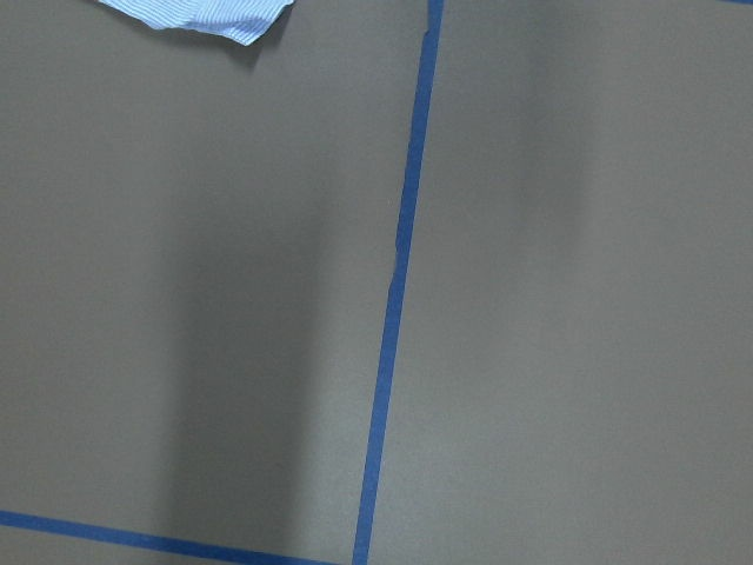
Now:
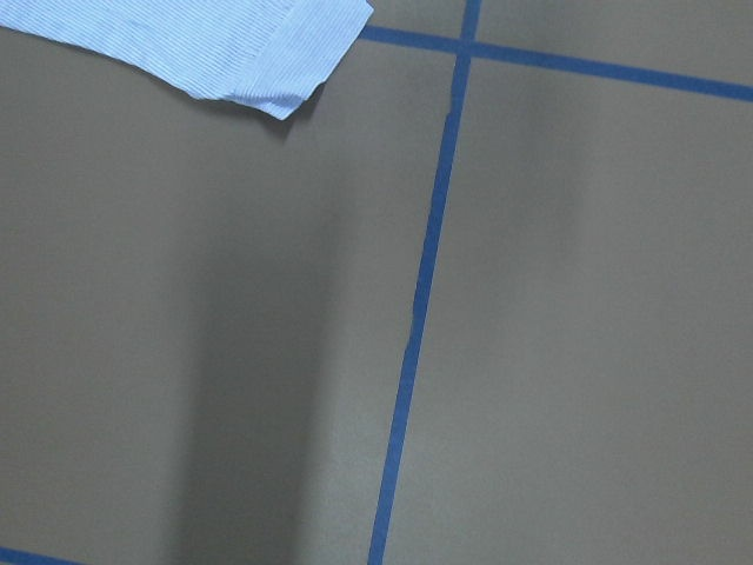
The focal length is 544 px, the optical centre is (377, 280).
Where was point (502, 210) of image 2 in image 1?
[487, 134]
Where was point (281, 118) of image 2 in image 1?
[246, 43]
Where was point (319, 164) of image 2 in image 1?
[290, 93]
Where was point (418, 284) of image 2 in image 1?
[400, 218]
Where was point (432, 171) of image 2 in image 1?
[411, 96]
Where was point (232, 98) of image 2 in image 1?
[193, 25]
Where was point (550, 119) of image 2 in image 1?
[535, 34]
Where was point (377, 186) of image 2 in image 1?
[352, 115]
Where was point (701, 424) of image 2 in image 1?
[704, 354]
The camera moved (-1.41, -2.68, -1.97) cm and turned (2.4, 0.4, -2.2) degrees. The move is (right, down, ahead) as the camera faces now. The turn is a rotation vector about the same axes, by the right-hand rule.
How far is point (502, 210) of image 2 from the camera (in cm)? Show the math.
In image 1: (487, 134)
Lens distortion: small
Without the rotation = (487, 134) rotated by (-2.4, -0.4, 2.2) degrees = (487, 163)
Parallax in y = 163 − 210 = -47 px
Pixels from centre = 163 − 280 = -117 px
Depth = (focal length × move down − pixels from centre × move ahead) / parallax = (544 × (-2.68) − (-117) × (-1.97)) / (-47) = (-1457.92 − 230.49) / (-47) = -1688.41 / (-47) = 35.9 cm
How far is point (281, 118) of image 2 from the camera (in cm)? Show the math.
In image 1: (246, 43)
Lens distortion: small
Without the rotation = (246, 43) rotated by (-2.4, -0.4, 2.2) degrees = (253, 64)
Parallax in y = 64 − 118 = -54 px
Pixels from centre = 64 − 280 = -216 px
Depth = (focal length × move down − pixels from centre × move ahead) / parallax = (544 × (-2.68) − (-216) × (-1.97)) / (-54) = (-1457.92 − 425.52) / (-54) = -1883.44 / (-54) = 34.9 cm
